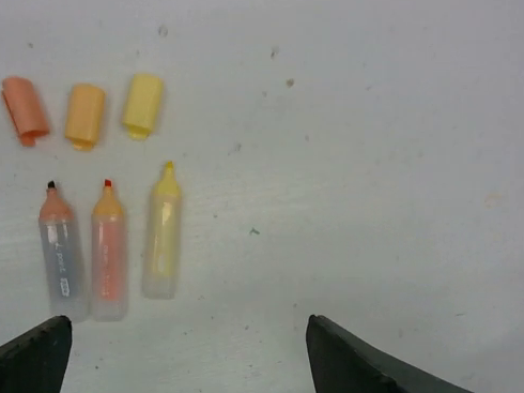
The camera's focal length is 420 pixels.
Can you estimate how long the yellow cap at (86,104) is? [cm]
4.6 centimetres
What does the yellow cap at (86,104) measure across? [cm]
2.2 centimetres
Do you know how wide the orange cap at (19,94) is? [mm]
23 millimetres
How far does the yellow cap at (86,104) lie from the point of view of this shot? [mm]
292 millimetres
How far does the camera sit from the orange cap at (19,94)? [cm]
28.1 centimetres
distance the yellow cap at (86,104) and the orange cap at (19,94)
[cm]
4.4 centimetres
